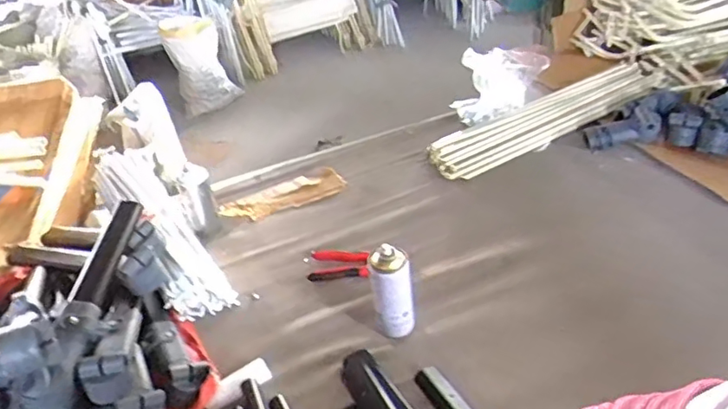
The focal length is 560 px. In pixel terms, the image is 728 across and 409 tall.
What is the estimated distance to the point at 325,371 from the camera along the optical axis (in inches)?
36.94

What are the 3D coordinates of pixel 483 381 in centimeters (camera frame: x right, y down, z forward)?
(19.5, 28.9, 91.0)

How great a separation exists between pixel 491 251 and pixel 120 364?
0.688 metres

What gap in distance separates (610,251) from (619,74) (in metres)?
0.721

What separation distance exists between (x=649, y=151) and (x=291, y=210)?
0.844 meters

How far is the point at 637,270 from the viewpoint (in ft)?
3.368

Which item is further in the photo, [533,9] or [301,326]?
[533,9]

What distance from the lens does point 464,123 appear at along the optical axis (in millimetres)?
1530

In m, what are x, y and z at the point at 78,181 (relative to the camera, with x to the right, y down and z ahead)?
(-0.751, -0.060, 1.465)

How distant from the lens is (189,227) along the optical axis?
1229 mm

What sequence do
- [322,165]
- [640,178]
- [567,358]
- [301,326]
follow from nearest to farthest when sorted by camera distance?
[567,358] → [301,326] → [640,178] → [322,165]

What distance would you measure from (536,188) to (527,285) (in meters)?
0.318

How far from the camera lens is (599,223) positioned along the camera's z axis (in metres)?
1.134

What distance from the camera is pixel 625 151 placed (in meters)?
1.316

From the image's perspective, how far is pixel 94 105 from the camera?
1.841m

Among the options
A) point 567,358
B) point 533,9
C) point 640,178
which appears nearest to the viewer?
point 567,358

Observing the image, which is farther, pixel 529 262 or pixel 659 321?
pixel 529 262

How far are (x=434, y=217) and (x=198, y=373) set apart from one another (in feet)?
1.923

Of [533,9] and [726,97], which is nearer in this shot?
[726,97]

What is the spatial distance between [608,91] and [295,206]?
897mm

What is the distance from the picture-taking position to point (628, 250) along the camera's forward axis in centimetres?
107.3

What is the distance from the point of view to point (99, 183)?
1.481 metres

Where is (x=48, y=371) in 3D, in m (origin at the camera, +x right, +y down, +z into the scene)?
(-0.422, 0.224, 0.747)
